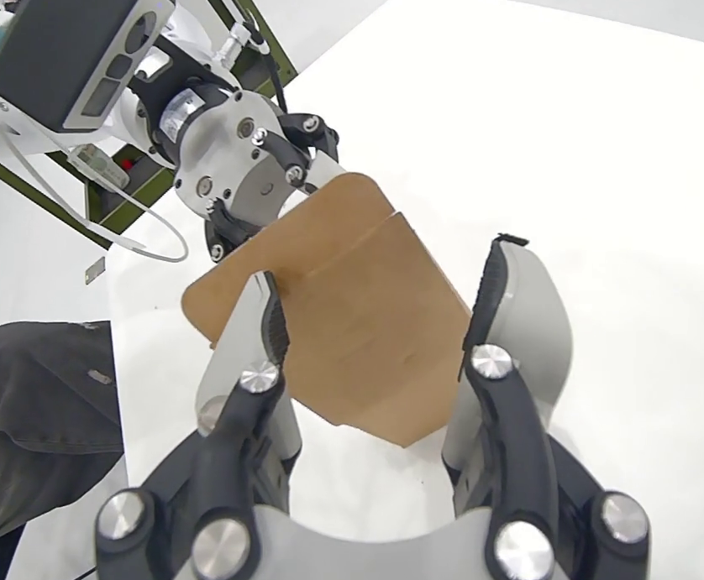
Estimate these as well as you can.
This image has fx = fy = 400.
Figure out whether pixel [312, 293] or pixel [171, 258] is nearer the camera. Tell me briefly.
Pretty sure it's pixel [312, 293].
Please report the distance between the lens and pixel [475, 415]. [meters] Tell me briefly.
Somewhere near 0.082 m.
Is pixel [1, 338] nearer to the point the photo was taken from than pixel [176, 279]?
No
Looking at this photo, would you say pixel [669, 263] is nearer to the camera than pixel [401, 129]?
Yes
